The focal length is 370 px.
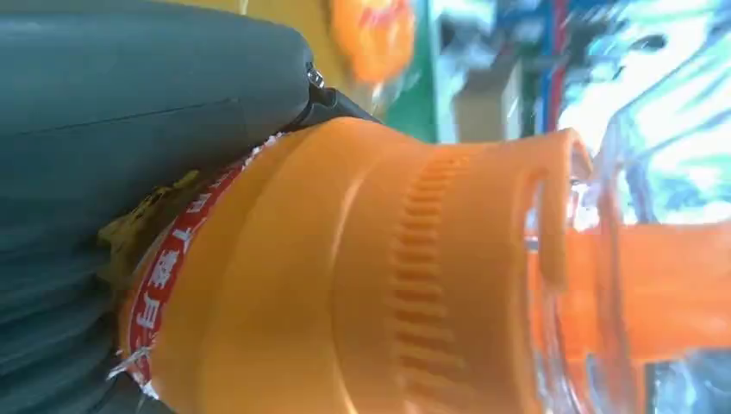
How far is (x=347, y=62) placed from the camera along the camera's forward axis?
0.464m

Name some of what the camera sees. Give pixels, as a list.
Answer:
- bottle (345, 285)
